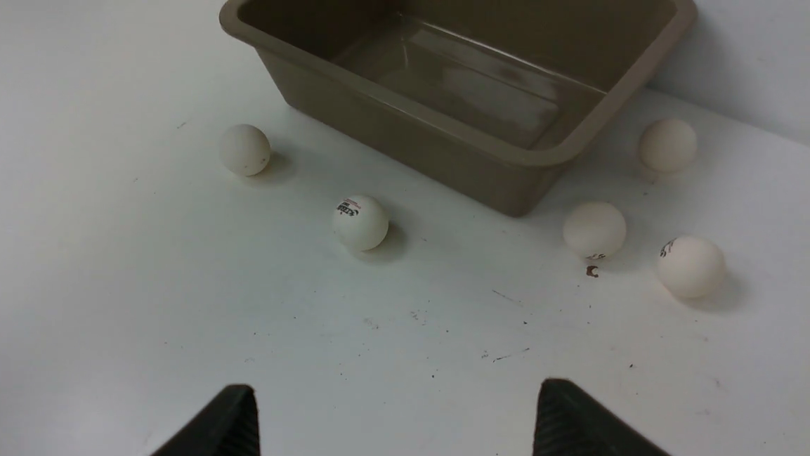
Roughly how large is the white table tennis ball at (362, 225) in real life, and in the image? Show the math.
Real size ≈ 3.9 cm
Opposite edges: (340, 203), (380, 242)
Apparent size = √((380 − 340)² + (242 − 203)²) = 56 px
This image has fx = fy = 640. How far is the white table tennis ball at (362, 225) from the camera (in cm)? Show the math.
Distance = focal length × real size ÷ apparent size = 640 × 3.9 ÷ 56 = 44.6 cm
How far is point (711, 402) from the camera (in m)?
0.378
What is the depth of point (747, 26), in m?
0.473
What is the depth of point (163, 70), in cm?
60.5
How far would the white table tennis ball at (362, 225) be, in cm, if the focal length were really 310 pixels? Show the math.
Distance = focal length × real size ÷ apparent size = 310 × 3.9 ÷ 56 = 21.6 cm
